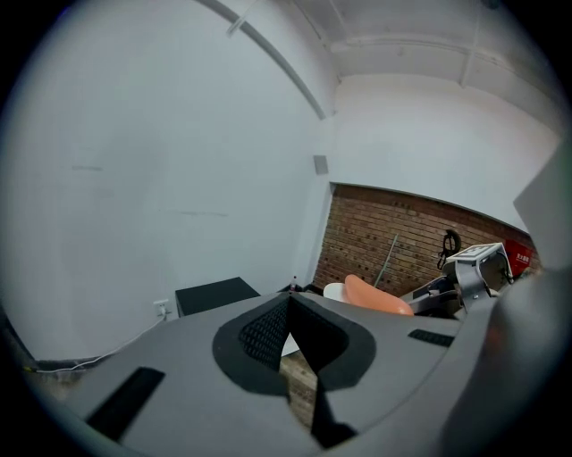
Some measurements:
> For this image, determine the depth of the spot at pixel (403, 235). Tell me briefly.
About 113 cm from the camera.
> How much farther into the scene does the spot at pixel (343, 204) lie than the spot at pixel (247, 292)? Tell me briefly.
Roughly 76 cm farther from the camera.
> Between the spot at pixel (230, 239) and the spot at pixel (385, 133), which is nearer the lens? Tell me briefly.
The spot at pixel (230, 239).
